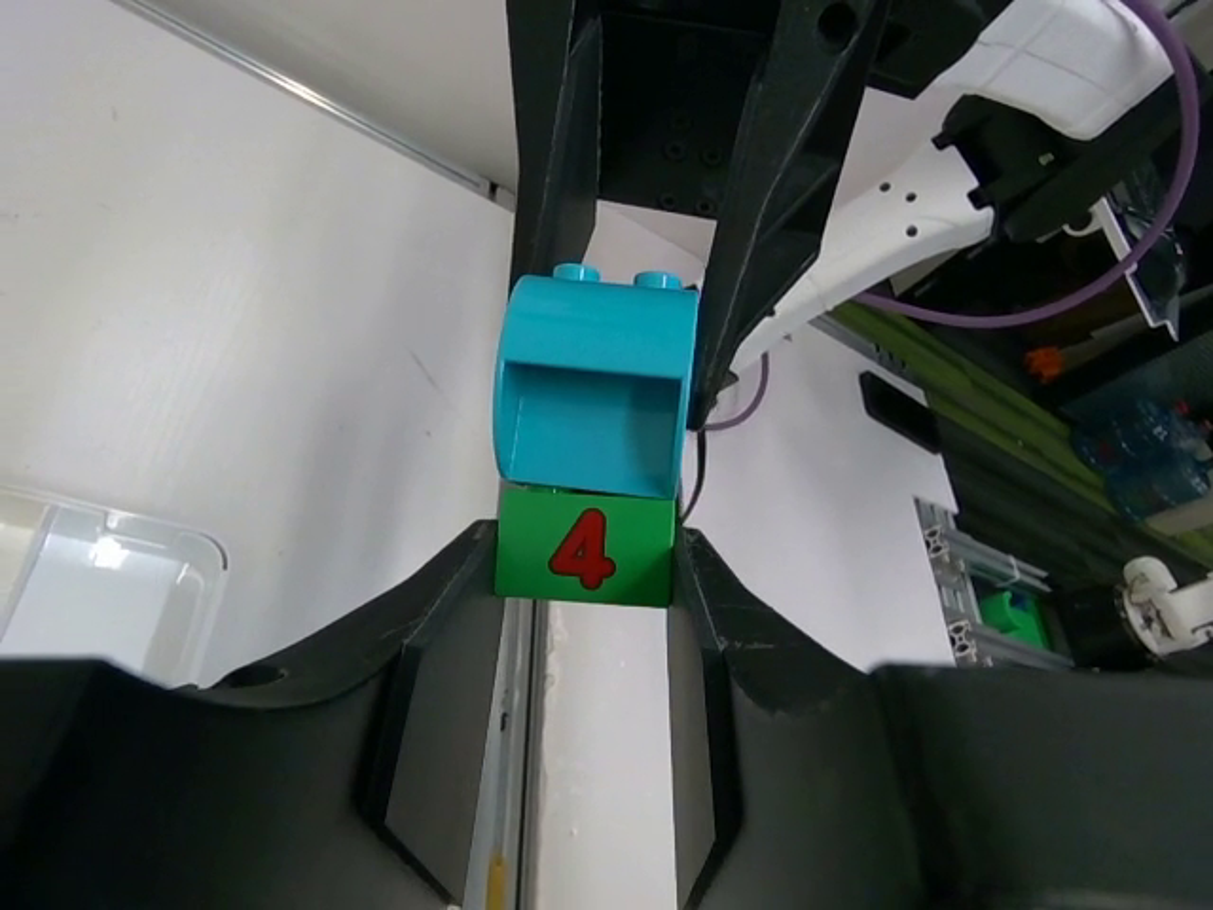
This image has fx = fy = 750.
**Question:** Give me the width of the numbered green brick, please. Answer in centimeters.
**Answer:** 1.9 cm.

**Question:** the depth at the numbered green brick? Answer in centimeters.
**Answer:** 13.2 cm.

